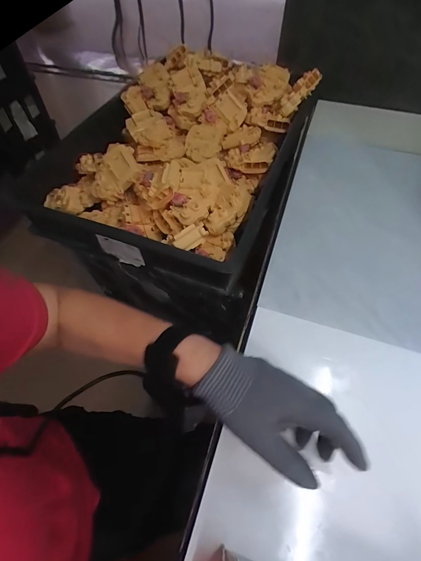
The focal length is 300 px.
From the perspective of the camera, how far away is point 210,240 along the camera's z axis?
0.488 metres

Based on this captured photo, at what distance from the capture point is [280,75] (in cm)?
60.3

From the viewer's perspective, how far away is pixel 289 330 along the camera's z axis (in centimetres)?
36.8

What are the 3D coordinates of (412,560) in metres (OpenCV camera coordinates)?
(0.171, 0.237, 0.251)

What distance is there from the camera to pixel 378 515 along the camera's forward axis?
0.270 metres

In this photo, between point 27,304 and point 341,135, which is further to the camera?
point 341,135

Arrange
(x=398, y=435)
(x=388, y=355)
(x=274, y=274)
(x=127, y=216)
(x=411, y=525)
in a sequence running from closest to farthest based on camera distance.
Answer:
(x=411, y=525) < (x=398, y=435) < (x=388, y=355) < (x=274, y=274) < (x=127, y=216)

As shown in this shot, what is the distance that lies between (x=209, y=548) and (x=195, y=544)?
0.012 metres

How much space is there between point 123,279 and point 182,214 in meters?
0.175

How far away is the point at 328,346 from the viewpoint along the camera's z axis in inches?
13.97

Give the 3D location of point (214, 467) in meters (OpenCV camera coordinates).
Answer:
(0.004, 0.185, 0.293)

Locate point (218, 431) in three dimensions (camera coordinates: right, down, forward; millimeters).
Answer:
(8, 155, 305)

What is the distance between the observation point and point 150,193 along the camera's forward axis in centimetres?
46.2

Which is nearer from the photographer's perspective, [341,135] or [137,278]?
[137,278]

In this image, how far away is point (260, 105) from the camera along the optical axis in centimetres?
61.1

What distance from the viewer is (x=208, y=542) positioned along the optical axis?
0.263m

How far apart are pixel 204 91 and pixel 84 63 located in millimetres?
1781

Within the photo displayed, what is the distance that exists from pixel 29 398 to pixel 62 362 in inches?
3.15

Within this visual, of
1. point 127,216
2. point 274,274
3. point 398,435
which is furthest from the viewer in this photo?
point 127,216

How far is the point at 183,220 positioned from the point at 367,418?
357 millimetres

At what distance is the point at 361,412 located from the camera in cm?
31.7

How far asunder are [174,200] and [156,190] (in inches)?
1.21

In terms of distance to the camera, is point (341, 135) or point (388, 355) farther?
point (341, 135)
